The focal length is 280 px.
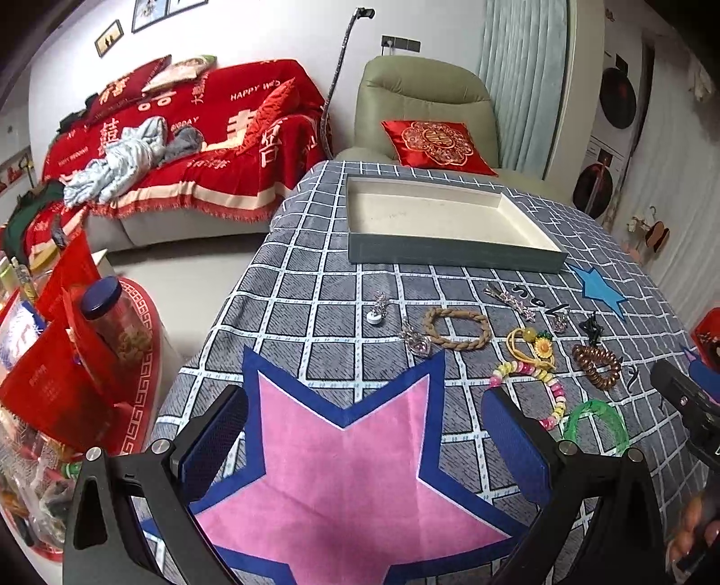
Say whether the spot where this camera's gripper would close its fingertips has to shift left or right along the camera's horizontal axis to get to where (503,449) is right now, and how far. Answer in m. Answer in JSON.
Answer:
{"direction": "right", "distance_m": 0.051}

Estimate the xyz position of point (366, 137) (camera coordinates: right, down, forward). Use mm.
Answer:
(12, -815, 1154)

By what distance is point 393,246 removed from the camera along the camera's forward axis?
27.7 cm

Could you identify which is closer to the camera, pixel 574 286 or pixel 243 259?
pixel 574 286

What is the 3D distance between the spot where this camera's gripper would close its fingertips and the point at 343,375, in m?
0.064

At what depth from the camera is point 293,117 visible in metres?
0.834

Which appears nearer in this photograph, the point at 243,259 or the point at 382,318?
the point at 382,318

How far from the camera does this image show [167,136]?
1.100m

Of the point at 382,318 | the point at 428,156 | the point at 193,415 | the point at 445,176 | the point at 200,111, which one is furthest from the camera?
the point at 200,111

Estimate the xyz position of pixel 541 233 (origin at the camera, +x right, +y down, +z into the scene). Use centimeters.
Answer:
(27.0, -11.3, 34.9)

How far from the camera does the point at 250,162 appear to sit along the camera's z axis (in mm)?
897

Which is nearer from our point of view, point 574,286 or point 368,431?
point 368,431

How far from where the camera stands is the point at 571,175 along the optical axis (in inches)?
43.60

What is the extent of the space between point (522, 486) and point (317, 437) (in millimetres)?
127

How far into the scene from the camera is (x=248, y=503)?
0.122 m

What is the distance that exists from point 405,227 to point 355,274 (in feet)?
0.395

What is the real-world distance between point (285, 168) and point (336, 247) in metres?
0.781

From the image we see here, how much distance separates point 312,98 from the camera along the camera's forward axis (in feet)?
4.138

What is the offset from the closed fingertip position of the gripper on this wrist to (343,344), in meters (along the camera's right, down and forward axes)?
(-0.016, -0.006, 0.085)

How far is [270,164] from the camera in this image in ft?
2.831

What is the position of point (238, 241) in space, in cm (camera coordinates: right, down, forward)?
(-65.8, -34.9, 132.7)

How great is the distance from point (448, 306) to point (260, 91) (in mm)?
1645

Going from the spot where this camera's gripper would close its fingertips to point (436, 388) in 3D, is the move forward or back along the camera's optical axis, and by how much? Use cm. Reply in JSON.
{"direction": "forward", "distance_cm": 5.8}

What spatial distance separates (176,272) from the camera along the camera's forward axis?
113.0 centimetres

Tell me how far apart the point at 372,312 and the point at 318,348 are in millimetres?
53

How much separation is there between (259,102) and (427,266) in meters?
1.549

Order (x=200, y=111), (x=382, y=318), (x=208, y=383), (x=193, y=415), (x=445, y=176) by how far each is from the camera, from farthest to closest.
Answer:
1. (x=200, y=111)
2. (x=445, y=176)
3. (x=382, y=318)
4. (x=208, y=383)
5. (x=193, y=415)
